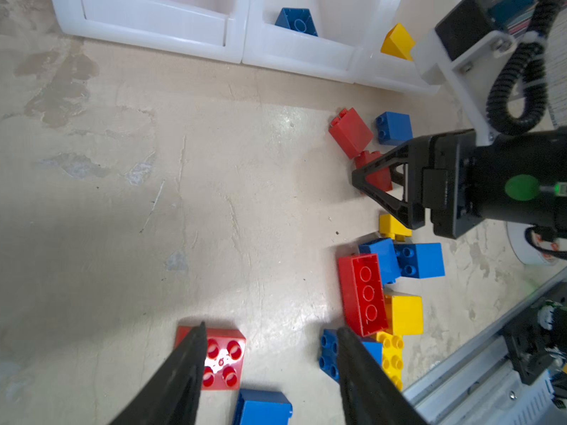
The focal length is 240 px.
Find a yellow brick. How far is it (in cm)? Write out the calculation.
Location: (392, 229)
Edge pixels: (379, 219), (405, 239)
Apparent size = √((405 − 379)² + (239 − 219)²) = 33 px
Real size ≈ 3.5 cm
Distance from the camera = focal length × real size ÷ apparent size = 240 × 3.5 ÷ 33 = 25.5 cm
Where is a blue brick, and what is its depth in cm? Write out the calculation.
Location: (420, 257)
Edge pixels: (397, 261), (443, 260)
Apparent size = √((443 − 397)² + (261 − 260)²) = 46 px
Real size ≈ 4.5 cm
Distance from the camera = focal length × real size ÷ apparent size = 240 × 4.5 ÷ 46 = 23.5 cm
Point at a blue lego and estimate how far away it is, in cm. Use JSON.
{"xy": [394, 126], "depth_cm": 27.6}
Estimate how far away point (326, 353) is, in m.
0.211
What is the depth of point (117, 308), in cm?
16.5
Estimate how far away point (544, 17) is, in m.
0.134
